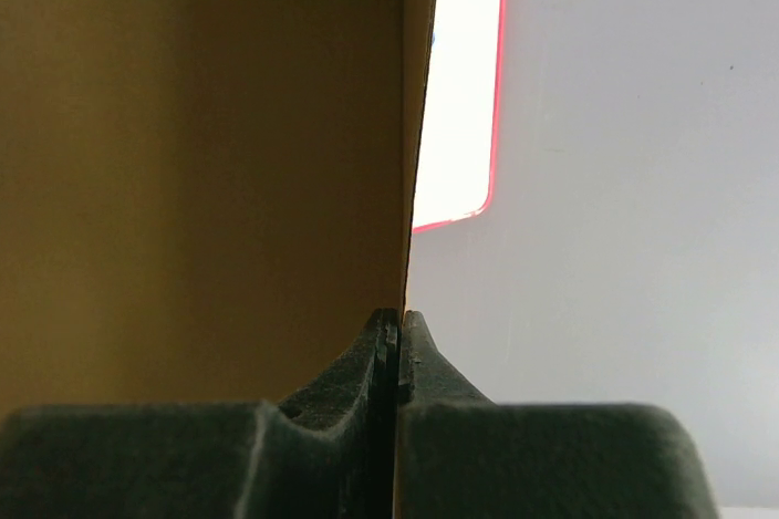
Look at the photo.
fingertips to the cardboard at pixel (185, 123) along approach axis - 3 inches.
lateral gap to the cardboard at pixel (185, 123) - Left: 3 inches.
